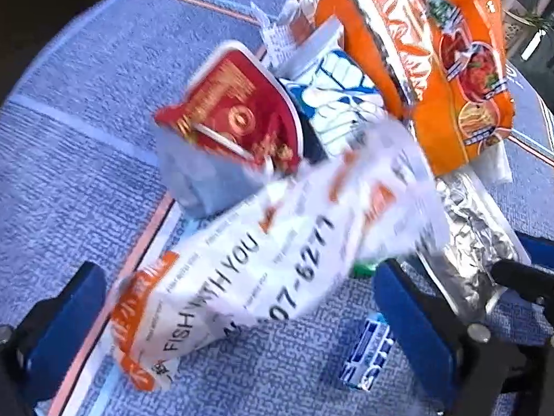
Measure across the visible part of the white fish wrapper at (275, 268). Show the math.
Actual span ≈ 4.9 cm
Opposite edges: (242, 202), (299, 316)
Span in pixels = √((299 − 242)² + (316 − 202)²) = 127 px
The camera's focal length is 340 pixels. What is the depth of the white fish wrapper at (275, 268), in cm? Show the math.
Distance from the camera = focal length × actual span / span in pixels = 340 × 4.9 / 127 = 13.1 cm
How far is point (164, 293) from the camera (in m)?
0.114
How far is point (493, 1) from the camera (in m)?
0.116
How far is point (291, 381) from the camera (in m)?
0.138
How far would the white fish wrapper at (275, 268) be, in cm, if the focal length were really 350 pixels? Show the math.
Distance from the camera = focal length × actual span / span in pixels = 350 × 4.9 / 127 = 13.5 cm
